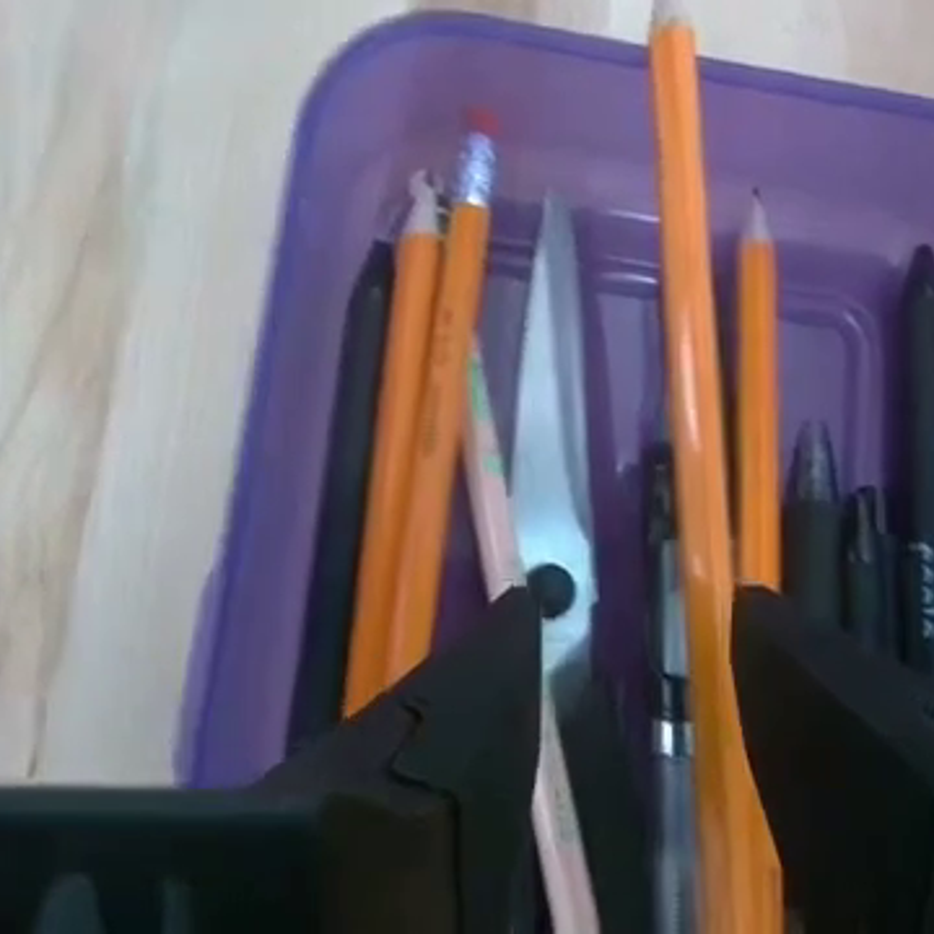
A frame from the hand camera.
Based on the wrist camera, what up or down move of the end effector aligns it with the scissors seen at (551, 390)? Up by 1.3 cm
If you want to line up with the scissors seen at (551, 390), is it a left or a right move? Left
